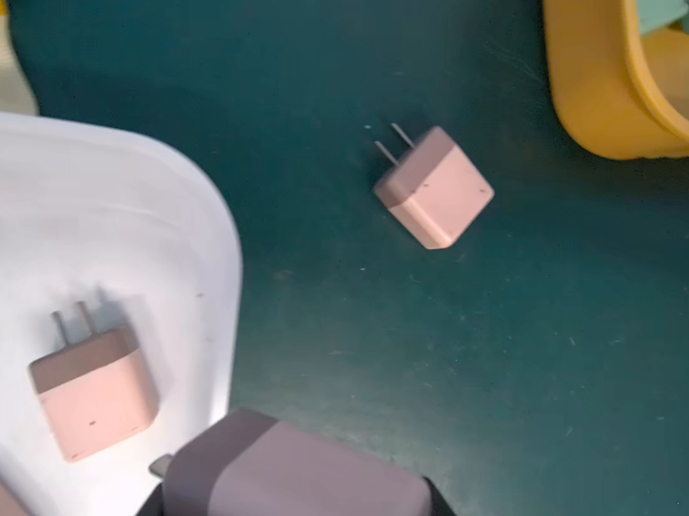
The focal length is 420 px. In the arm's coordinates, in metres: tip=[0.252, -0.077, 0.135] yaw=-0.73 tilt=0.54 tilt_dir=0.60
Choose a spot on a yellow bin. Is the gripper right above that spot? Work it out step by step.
Yellow bin: pixel (592, 53)
Spot straight below the gripper: (294, 477)
Error right in the picture ≈ 0.154 m
Error up in the picture ≈ 0.138 m
Picture right, in the arm's axes = (cos(yaw), sin(yaw)) = (cos(-0.73), sin(-0.73)) = (0.745, -0.667)
Picture up, in the arm's axes = (-sin(yaw), cos(yaw)) = (0.667, 0.745)
Move = error right × picture right + error up × picture up = 0.154 × (0.745, -0.667) + 0.138 × (0.667, 0.745) = (0.207, 0.000) m
Target = tip + move = (0.252, -0.077) + (0.207, 0.000) = (0.459, -0.077) m
Distance to move = √(0.207² + 0.000²) = 0.207 m
Lined up (within 0.02 m)? 0.207 ≥ 0.02, so no
